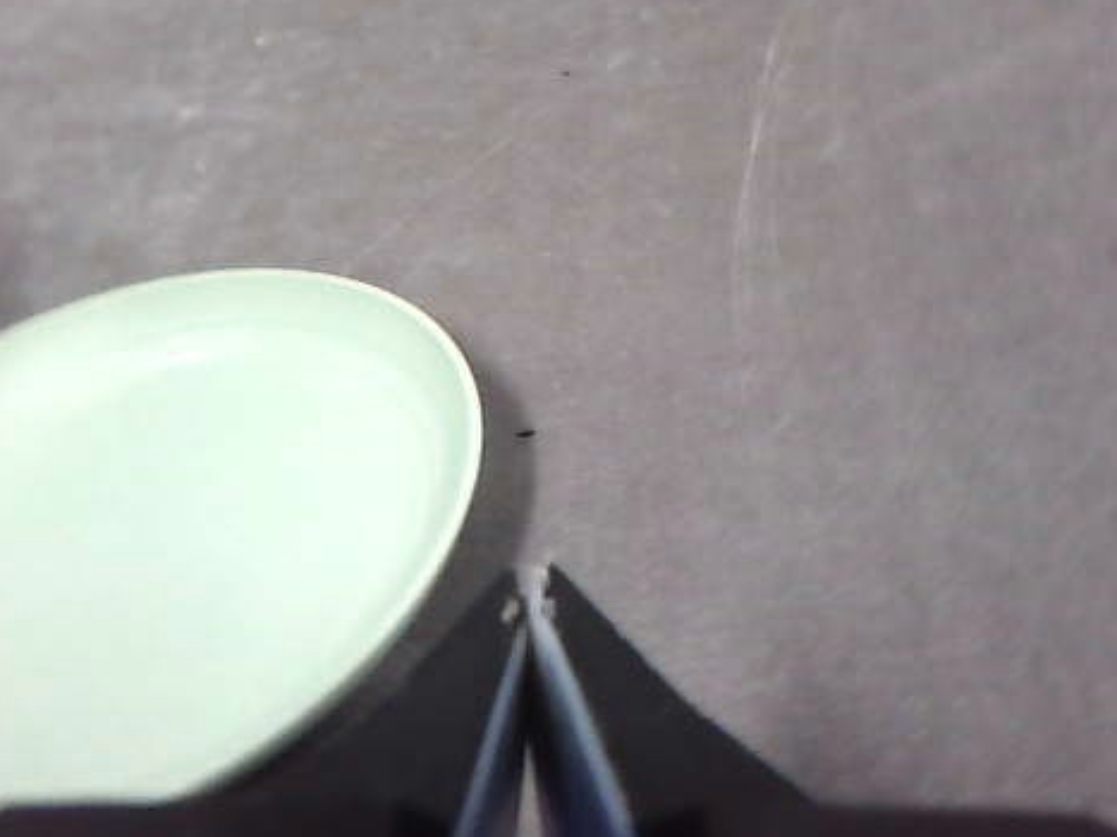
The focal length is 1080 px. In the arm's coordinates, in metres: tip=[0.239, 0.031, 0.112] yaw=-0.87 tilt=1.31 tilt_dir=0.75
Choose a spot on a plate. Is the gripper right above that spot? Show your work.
Plate: at (108, 532)
Where the gripper would land: below the image
Error right in the image ~ -0.134 m
Error up in the image ~ 0.128 m
Image right, in the arm's axes = (cos(yaw), sin(yaw)) = (cos(-0.87), sin(-0.87)) = (0.645, -0.764)
Image up, in the arm's axes = (-sin(yaw), cos(yaw)) = (0.764, 0.645)
Move = error right * image right + error up * image up = -0.134 * (0.645, -0.764) + 0.128 * (0.764, 0.645) = (0.011, 0.185) m
Goal = tip + move = (0.239, 0.031) + (0.011, 0.185) = (0.250, 0.216) m
Distance to move = sqrt(0.011**2 + 0.185**2) = 0.185 m
Lined up (within 0.02 m)? 0.185 >= 0.02, so no
